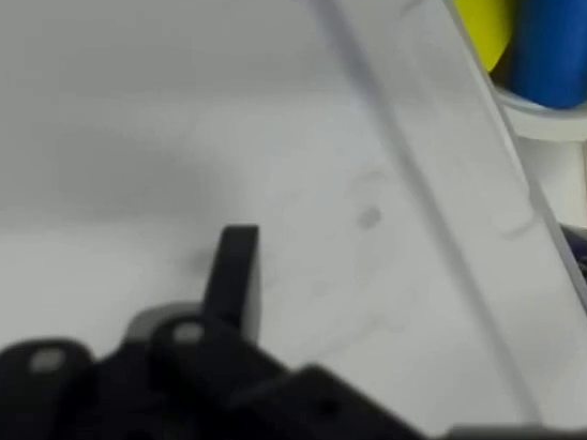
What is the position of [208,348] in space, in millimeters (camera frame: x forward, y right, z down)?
(114, -12, 18)

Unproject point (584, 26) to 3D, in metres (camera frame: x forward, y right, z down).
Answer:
(0.258, 0.098, -0.065)

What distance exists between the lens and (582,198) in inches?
13.53

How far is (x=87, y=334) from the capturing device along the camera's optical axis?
0.530 ft

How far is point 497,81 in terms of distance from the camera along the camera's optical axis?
28.1cm

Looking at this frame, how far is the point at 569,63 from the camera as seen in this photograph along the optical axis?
0.26m

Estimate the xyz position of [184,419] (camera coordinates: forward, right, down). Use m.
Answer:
(0.114, -0.015, 0.028)

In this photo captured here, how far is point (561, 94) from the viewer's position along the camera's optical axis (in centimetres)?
26.9

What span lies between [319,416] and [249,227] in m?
0.07

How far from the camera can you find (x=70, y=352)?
112 millimetres

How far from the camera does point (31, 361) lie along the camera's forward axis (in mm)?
109

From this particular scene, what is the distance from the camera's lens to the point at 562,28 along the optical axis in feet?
0.85

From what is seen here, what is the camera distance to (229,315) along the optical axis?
127mm

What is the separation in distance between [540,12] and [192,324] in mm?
194
